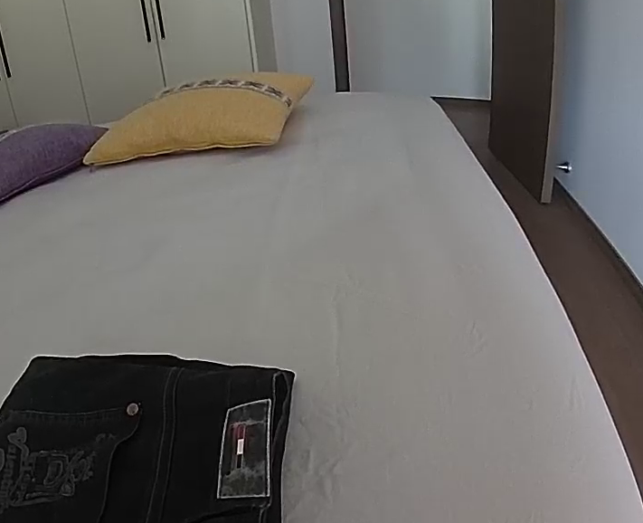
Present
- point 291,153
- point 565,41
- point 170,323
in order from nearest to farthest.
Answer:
point 170,323 < point 291,153 < point 565,41

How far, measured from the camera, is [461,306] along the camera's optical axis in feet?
1.950

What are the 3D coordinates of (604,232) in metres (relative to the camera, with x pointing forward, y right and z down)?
(1.871, 1.030, -0.166)

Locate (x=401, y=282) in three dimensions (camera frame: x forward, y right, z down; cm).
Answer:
(63.7, 9.1, 2.2)

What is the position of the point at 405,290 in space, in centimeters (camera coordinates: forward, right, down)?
(62.3, 9.4, 3.1)

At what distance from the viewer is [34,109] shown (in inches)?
96.10

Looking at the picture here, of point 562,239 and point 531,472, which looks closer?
point 531,472

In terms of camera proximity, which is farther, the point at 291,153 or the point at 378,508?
the point at 291,153

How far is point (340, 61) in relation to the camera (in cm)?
281.0

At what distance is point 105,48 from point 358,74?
1683 millimetres

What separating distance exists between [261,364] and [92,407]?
164mm

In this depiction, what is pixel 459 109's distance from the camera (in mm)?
3502

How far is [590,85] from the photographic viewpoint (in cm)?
184.7

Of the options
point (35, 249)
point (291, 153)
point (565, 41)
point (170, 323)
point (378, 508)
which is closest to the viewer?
point (378, 508)

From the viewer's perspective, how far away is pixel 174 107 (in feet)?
3.730

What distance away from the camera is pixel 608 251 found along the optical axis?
1895 millimetres

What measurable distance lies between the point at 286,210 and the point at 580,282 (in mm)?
1349

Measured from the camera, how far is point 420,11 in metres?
3.327

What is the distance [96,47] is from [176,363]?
90.45 inches

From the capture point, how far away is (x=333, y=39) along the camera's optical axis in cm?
274.3

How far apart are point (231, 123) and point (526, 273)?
2.176ft

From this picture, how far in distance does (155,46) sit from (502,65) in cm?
157.0

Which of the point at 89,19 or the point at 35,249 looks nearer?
the point at 35,249
